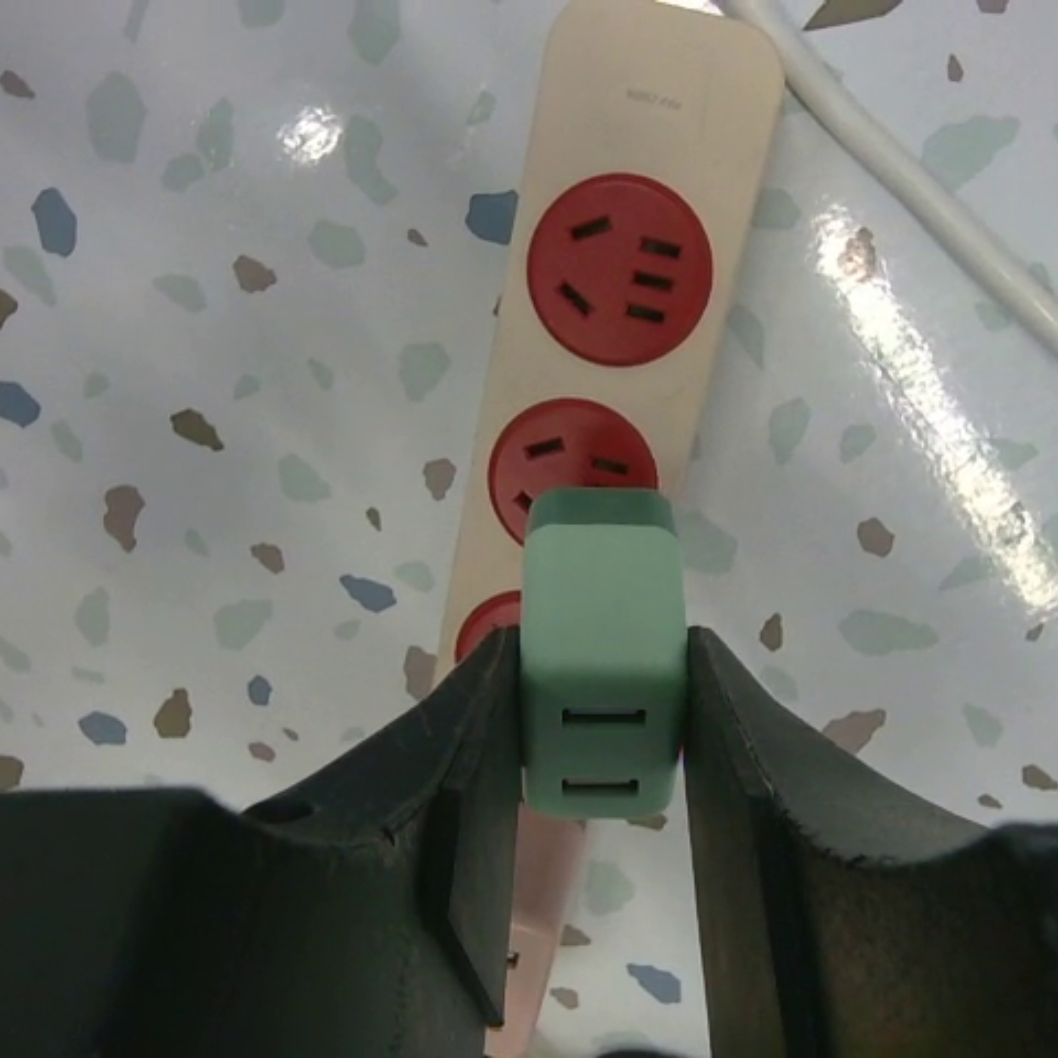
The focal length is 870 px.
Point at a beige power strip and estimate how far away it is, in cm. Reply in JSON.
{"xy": [655, 98], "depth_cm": 16.0}
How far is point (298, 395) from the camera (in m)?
0.220
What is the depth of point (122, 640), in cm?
25.2
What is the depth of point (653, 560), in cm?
14.2
